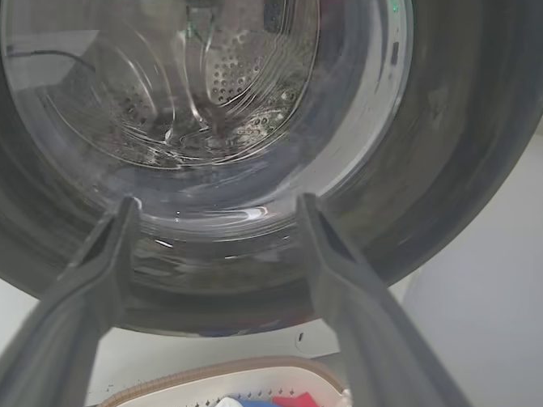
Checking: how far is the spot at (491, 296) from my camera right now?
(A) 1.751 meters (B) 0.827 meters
B
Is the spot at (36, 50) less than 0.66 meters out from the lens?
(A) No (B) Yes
B
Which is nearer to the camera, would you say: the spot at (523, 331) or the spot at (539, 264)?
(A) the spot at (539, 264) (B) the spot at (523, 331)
B
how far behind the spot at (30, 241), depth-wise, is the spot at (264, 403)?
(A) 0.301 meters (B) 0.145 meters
B
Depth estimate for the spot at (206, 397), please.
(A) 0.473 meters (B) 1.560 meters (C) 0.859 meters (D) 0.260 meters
A
